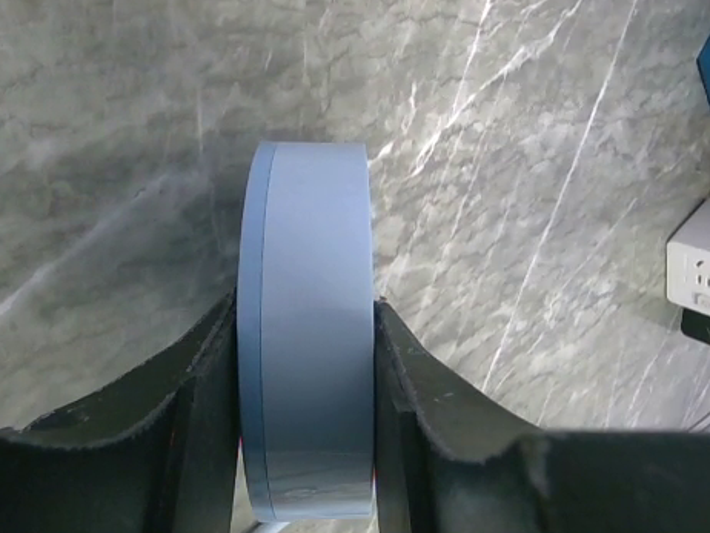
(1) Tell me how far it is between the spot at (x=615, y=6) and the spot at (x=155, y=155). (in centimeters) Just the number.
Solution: 24.6
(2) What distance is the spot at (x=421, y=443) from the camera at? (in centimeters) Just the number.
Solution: 6.9
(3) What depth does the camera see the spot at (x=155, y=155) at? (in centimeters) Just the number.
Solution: 17.4
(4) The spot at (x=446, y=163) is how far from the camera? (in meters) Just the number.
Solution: 0.256
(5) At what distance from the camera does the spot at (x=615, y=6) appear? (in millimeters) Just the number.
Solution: 298
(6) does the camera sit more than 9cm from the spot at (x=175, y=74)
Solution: yep
